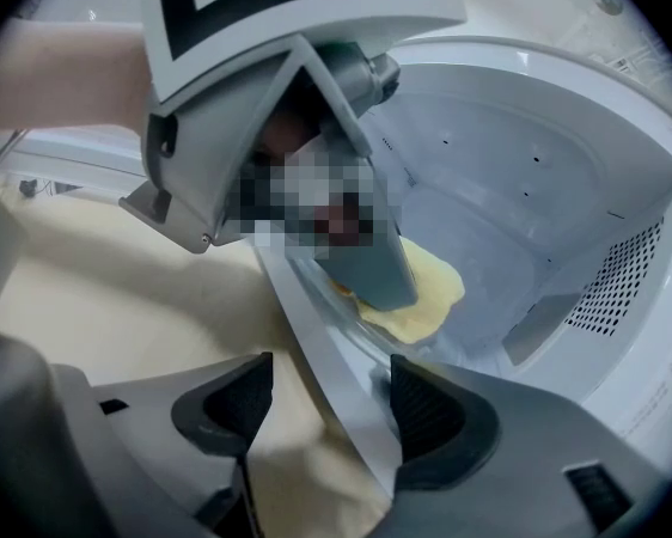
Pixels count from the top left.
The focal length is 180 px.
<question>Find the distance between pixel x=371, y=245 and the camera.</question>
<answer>0.083 m.</answer>
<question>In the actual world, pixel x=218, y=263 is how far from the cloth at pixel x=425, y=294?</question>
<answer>0.192 m.</answer>
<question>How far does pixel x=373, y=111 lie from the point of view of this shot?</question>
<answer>0.190 m.</answer>
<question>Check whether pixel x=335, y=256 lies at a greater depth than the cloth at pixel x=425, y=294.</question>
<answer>No.</answer>
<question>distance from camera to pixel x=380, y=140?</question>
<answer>0.237 m.</answer>
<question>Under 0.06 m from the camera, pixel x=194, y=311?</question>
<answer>No.</answer>
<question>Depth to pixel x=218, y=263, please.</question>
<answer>0.164 m.</answer>
